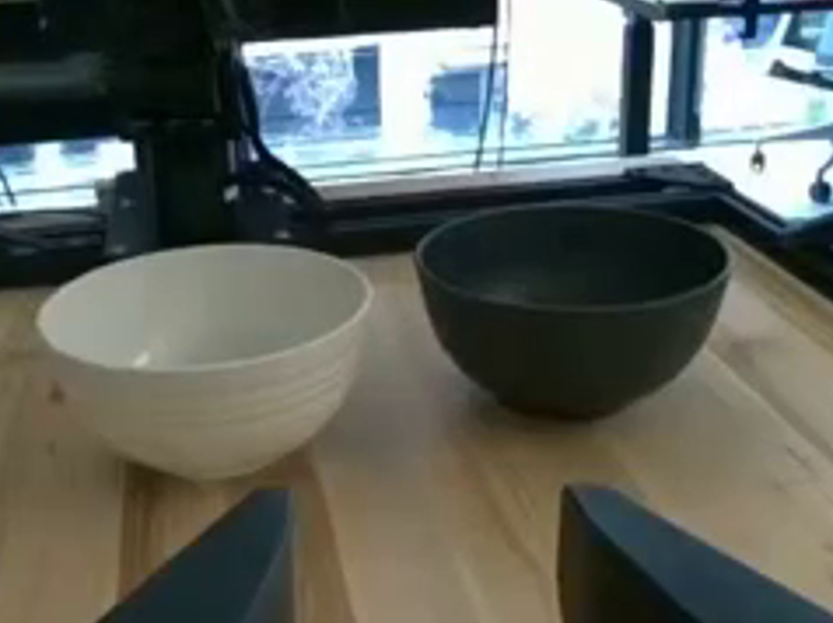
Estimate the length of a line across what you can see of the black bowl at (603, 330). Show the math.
Physical size ~ 12.9 cm
Edges: (428, 311), (715, 311)
Size in pixels = 715 - 428 = 287 px
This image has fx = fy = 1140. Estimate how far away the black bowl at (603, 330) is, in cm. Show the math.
Distance from the camera = focal length * physical size / size in pixels = 1140 * 12.9 / 287 = 51.2 cm
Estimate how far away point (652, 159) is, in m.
0.94
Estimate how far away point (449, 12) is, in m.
1.15
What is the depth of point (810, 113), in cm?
373.4
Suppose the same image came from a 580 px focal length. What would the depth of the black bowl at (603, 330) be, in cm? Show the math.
Distance from the camera = focal length * physical size / size in pixels = 580 * 12.9 / 287 = 26.1 cm
